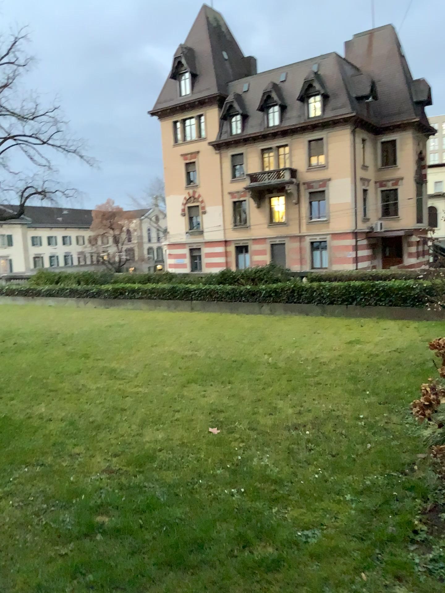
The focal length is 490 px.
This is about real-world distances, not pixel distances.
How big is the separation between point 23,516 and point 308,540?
169 cm

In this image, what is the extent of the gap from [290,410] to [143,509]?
1.91 m

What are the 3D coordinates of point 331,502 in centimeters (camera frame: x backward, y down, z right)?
(-283, 122, 63)

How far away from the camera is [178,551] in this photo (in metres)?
2.50

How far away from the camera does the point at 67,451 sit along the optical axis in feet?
12.8

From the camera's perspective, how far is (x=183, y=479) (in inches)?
129

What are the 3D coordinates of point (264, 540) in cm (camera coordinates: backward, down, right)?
(-254, 129, 22)

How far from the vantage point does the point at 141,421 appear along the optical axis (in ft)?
14.6

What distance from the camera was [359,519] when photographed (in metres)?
2.65

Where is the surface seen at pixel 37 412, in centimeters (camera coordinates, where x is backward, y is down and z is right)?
(-487, 121, -182)

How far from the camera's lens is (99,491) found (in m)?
3.20

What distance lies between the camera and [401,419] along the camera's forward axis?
4.04 m

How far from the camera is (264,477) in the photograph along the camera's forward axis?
3.24m

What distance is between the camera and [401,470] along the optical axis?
3.17 m
